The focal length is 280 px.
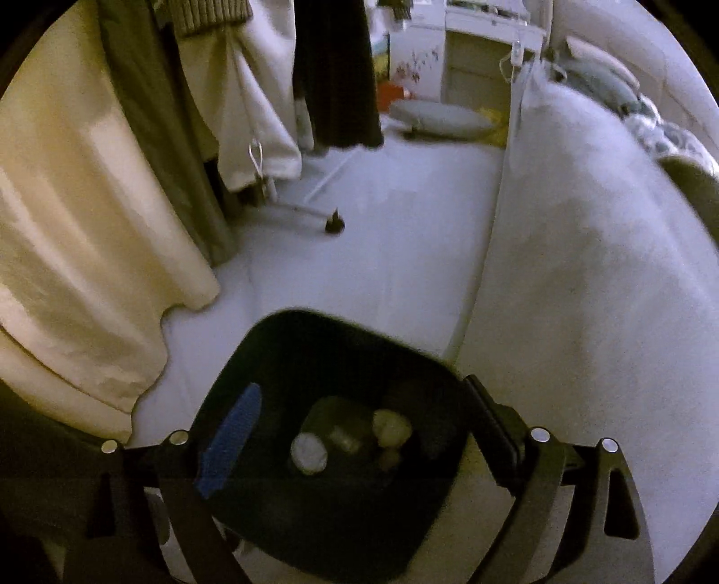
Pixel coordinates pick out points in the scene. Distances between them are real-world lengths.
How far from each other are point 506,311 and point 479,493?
179mm

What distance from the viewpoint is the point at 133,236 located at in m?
0.362

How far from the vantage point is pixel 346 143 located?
1.380 ft

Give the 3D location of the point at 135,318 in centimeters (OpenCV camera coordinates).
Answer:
(-45.9, 3.2, 43.2)

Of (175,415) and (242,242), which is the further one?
(242,242)

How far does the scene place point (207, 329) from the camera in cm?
57.0

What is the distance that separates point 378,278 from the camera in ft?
2.023

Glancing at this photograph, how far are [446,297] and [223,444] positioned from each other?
0.562 m

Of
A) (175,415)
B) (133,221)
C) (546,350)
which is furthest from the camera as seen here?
(175,415)

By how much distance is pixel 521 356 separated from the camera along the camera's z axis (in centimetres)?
17.2

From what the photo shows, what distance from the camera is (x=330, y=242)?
26.87 inches

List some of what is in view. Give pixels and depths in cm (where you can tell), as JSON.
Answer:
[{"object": "white wad", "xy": [309, 452]}, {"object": "pale floor", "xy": [382, 234], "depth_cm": 68.9}, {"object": "bed", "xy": [584, 270], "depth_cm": 14.3}, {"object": "black bin", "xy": [315, 351]}]

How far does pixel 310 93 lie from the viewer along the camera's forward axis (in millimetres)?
356

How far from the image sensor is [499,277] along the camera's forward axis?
1.107 feet

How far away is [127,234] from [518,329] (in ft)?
1.899

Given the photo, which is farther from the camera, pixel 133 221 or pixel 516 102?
pixel 516 102

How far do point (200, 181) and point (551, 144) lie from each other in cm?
65.3

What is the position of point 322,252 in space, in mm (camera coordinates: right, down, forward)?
(-88, -124, 666)
